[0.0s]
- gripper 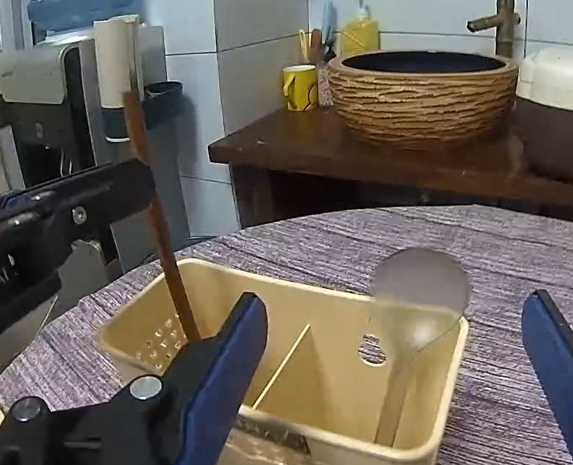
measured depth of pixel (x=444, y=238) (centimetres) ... 49
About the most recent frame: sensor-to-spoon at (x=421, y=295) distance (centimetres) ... 16
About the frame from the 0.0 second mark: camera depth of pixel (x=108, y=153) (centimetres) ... 86
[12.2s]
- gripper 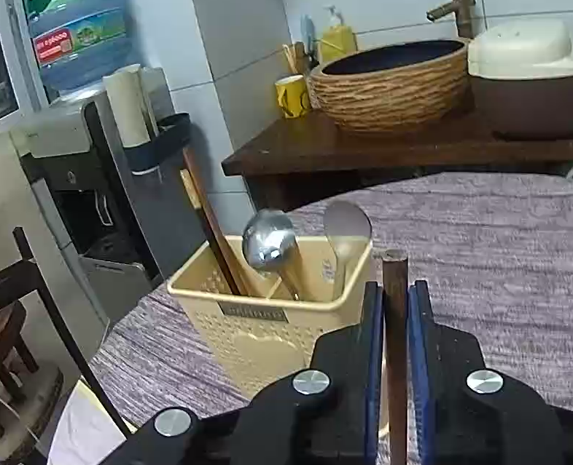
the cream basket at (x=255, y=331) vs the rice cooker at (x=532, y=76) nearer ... cream basket
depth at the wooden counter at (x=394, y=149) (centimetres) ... 83
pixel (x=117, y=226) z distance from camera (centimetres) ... 107
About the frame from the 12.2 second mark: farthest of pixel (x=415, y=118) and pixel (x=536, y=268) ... pixel (x=415, y=118)
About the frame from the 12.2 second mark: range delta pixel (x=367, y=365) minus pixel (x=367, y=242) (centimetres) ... -20
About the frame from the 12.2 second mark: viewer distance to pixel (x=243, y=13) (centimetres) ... 109
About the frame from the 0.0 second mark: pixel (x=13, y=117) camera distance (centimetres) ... 90
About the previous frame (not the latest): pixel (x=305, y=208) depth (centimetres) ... 104
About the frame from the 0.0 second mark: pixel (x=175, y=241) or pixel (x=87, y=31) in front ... pixel (x=87, y=31)
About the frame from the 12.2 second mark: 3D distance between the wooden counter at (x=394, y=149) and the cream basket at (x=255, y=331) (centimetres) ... 62
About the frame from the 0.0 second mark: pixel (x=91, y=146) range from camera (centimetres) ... 83
